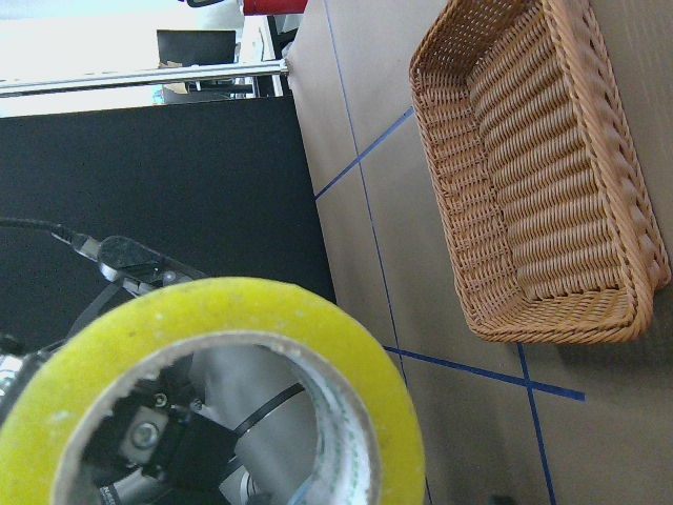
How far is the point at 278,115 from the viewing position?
1.397m

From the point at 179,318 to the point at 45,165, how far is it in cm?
132.1

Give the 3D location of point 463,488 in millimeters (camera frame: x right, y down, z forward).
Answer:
(210, 397, 812)

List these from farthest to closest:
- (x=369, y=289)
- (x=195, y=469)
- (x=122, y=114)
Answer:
1. (x=122, y=114)
2. (x=369, y=289)
3. (x=195, y=469)

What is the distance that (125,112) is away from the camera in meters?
1.289

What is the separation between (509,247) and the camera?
0.555 m

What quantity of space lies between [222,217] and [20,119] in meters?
0.549

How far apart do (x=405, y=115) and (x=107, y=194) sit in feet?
2.794

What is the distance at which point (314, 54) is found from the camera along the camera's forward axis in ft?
3.728

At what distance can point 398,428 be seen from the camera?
5.39 inches

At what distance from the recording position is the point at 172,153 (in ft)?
4.289

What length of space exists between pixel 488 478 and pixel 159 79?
117.6 cm

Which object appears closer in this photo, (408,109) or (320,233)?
(408,109)

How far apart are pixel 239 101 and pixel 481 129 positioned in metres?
0.965

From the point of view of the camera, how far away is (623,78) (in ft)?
1.285

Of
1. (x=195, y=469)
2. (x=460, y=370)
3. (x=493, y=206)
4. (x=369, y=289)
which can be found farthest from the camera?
(x=369, y=289)

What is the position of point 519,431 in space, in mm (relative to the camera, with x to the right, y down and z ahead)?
(234, 233, 625)

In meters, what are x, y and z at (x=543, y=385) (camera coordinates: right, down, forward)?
(0.239, 0.157, 0.565)

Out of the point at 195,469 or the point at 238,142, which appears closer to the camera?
the point at 195,469

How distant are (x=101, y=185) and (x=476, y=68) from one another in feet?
3.398

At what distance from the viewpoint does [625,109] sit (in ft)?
1.297

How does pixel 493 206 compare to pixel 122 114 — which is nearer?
pixel 493 206

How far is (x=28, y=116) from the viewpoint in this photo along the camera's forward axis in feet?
4.012
